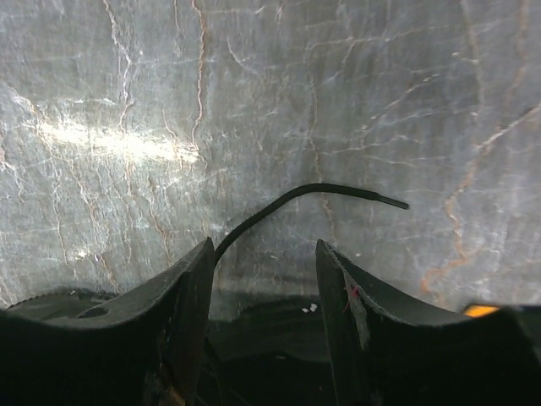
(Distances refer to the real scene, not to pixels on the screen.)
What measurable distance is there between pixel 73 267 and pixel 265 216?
105mm

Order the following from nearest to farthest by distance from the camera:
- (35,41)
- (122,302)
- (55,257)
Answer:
(122,302), (35,41), (55,257)

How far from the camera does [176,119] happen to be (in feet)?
0.480

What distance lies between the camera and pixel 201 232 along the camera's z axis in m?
0.168

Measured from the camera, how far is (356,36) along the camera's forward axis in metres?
0.136

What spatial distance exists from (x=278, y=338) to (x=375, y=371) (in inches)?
3.91

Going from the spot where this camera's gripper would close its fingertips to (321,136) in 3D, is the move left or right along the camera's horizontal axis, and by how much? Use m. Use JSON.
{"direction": "right", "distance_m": 0.026}

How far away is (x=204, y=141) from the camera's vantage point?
0.150m

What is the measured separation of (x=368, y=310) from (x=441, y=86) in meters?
0.116

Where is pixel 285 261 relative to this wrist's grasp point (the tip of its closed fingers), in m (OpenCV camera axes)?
(0.011, 0.010, 0.027)

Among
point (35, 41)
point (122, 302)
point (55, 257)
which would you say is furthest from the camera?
point (55, 257)

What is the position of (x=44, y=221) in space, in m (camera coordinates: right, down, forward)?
(-0.112, 0.009, 0.163)

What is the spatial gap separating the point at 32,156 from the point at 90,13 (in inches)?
2.69

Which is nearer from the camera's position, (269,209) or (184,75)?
(184,75)

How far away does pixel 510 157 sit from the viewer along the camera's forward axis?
158 mm

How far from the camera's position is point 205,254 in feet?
0.419

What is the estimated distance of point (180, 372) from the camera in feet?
0.298

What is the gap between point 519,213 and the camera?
0.557 ft

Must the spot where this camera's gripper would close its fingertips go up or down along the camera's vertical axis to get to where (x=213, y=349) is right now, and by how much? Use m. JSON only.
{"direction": "down", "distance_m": 0.048}

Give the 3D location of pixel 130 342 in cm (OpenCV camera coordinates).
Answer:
(-2.5, 2.5, 5.9)

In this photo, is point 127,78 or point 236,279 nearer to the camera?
point 127,78

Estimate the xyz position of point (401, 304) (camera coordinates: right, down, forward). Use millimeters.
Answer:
(32, 24, 79)

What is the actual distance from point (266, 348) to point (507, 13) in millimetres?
178

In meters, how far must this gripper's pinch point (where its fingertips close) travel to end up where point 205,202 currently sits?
0.038

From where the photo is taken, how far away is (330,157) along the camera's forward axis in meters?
0.155

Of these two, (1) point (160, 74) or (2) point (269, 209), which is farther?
(2) point (269, 209)

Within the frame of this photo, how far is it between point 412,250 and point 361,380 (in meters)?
0.113
